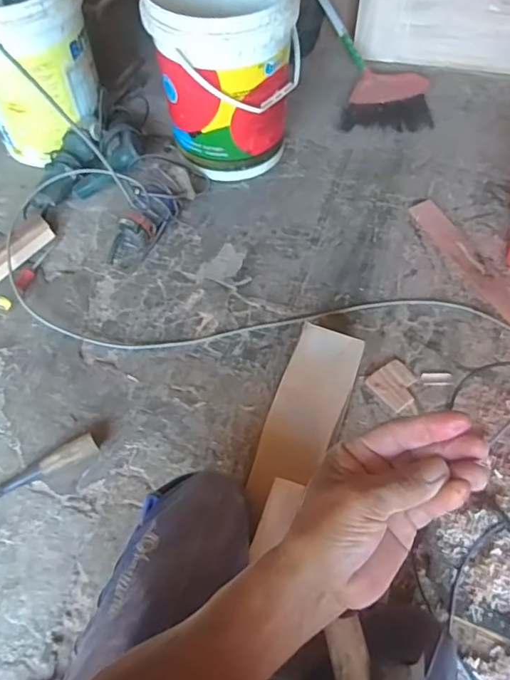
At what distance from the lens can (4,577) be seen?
2.653 feet

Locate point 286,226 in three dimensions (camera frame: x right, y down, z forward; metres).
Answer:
(0.072, -0.254, 1.194)

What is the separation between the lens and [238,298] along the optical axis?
1.09 metres

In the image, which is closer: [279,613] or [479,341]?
[279,613]

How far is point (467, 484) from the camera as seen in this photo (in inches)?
12.41

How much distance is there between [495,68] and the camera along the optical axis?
1.48m

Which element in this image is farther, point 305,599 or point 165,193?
point 165,193

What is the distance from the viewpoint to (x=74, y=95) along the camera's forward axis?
1.24 meters

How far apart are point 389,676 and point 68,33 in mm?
1289

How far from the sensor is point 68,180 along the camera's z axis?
1.24 metres

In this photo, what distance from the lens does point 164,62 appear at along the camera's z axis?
3.616 ft

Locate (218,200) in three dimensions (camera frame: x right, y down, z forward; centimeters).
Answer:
(-8.5, -32.5, 125.4)

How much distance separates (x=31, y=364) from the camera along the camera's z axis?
1017 millimetres

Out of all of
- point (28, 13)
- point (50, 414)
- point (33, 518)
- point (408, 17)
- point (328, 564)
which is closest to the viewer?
point (328, 564)

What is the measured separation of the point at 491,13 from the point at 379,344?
103.6cm

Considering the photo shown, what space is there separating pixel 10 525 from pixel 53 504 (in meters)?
0.07

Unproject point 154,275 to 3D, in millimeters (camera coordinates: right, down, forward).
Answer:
(-215, -137, 1142)

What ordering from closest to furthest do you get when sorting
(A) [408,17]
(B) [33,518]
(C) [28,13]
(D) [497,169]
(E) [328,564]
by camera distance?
(E) [328,564]
(B) [33,518]
(C) [28,13]
(D) [497,169]
(A) [408,17]

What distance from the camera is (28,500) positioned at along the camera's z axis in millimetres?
871

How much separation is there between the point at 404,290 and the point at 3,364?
80.6cm

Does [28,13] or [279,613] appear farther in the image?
[28,13]

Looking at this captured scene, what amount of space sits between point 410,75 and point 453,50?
12.5cm

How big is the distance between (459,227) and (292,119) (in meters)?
0.54
